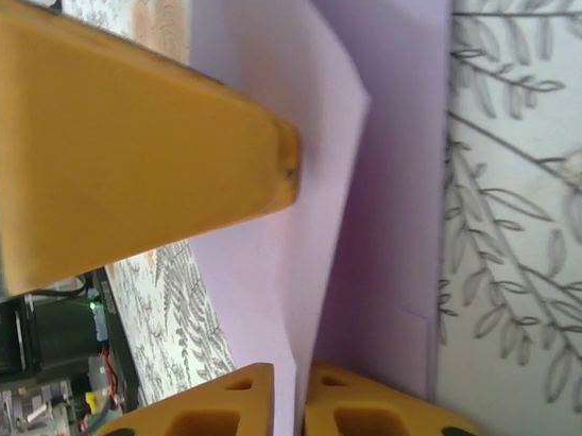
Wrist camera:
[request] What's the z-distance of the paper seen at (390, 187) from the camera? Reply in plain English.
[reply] The depth of the paper seen at (390, 187) is 7.6 centimetres.
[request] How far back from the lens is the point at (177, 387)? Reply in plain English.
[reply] Looking through the camera, the point at (177, 387) is about 23.1 centimetres away.
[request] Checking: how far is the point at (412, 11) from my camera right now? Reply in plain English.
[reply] The z-distance from the camera to the point at (412, 11) is 6.7 centimetres.
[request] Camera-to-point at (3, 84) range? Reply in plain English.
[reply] The estimated depth of the point at (3, 84) from the camera is 4.8 centimetres.
